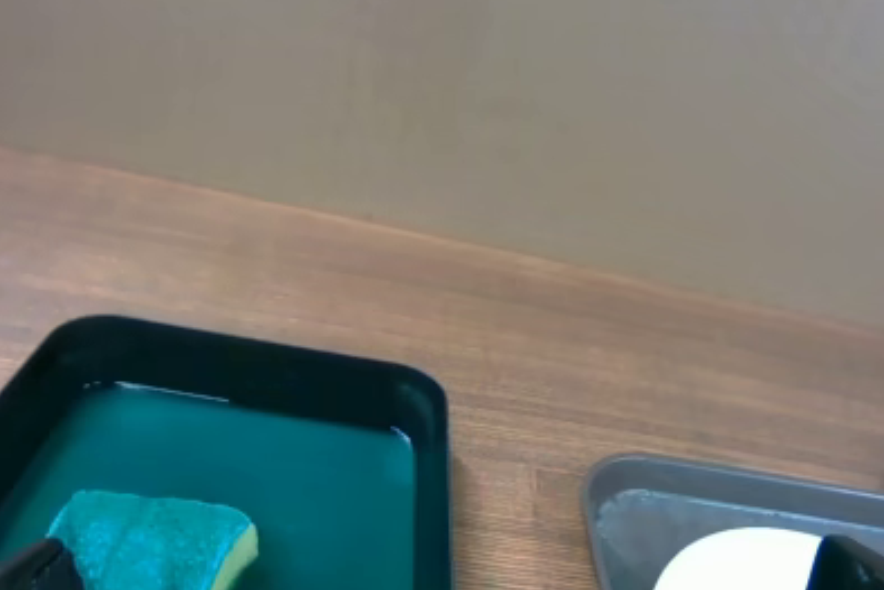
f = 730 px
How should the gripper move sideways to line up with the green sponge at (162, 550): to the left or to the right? left
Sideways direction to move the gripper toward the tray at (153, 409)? left
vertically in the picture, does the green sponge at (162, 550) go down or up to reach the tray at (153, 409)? up
